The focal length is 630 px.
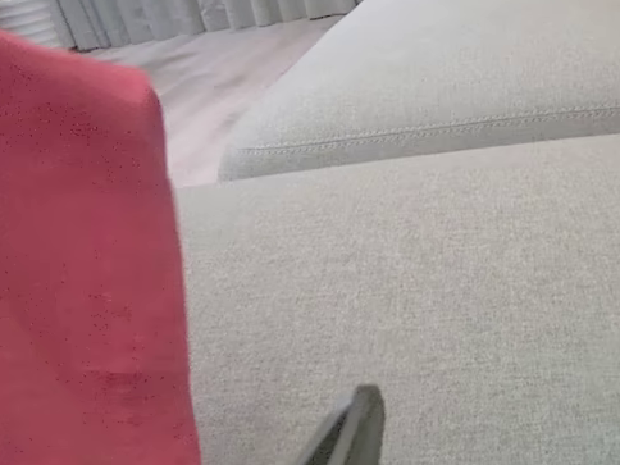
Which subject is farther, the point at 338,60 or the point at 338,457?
the point at 338,60

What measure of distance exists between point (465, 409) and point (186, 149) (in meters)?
1.90

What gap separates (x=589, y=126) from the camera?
1.944 feet

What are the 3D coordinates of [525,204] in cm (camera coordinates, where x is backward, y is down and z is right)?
(-31.3, -1.7, 10.7)

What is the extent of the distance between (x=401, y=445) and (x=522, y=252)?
0.12 metres

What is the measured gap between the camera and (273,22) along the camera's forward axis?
13.119 ft

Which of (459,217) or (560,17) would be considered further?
(560,17)

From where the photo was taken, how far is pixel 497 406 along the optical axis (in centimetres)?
19.1

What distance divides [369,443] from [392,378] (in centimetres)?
12.5

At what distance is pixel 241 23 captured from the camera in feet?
13.31

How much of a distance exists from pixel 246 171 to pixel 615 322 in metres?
0.55

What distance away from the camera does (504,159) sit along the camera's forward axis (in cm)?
38.7

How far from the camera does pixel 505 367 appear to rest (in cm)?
20.6

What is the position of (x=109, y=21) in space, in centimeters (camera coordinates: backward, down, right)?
(-424.4, -114.8, -105.9)

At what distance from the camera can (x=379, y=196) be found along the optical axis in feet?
1.21

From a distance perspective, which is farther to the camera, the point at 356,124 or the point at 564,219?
the point at 356,124

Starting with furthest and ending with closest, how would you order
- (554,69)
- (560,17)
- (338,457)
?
(560,17) → (554,69) → (338,457)

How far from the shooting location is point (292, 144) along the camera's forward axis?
685mm

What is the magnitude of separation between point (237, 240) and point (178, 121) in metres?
2.05

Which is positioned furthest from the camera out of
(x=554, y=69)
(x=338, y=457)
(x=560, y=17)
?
(x=560, y=17)

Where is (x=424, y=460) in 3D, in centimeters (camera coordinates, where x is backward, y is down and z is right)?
(-18.2, 6.8, 3.2)

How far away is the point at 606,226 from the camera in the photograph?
0.27 meters

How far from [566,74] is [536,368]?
50.8 cm
